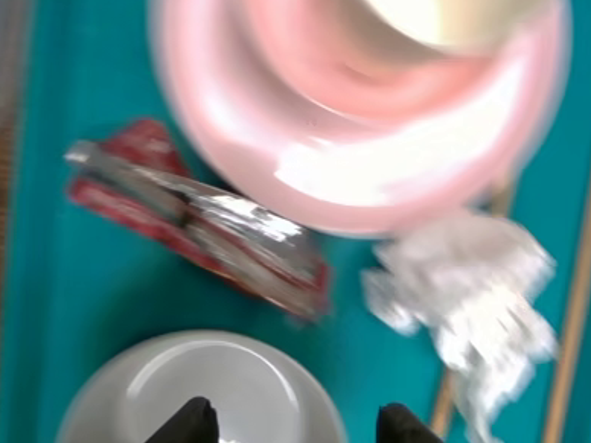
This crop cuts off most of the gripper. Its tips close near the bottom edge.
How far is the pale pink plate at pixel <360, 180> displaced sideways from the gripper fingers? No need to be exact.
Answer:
Right 30 mm.
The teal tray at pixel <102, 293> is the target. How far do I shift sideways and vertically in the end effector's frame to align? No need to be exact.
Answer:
Left 94 mm and down 52 mm.
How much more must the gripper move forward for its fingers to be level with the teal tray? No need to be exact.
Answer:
135 mm.
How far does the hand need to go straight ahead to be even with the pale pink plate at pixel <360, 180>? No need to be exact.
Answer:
158 mm.
